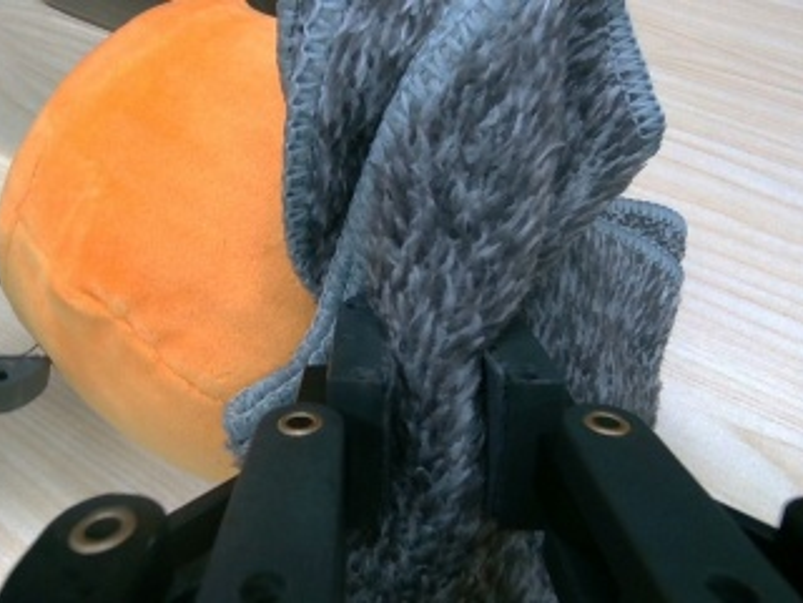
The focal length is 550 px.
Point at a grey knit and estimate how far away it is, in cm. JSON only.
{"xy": [475, 134], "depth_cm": 7.5}
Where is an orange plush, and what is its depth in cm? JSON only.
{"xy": [159, 297], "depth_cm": 11.6}
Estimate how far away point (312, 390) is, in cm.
8.3
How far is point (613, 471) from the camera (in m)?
0.061
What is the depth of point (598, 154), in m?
0.083
